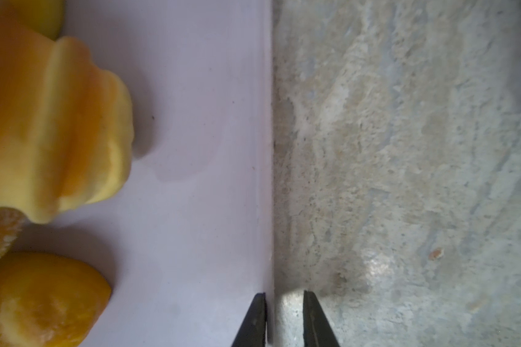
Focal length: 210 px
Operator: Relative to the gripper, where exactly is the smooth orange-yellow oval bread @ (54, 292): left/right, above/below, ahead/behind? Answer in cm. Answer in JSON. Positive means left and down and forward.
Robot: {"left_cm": 9.9, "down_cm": -1.0, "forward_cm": 0.1}
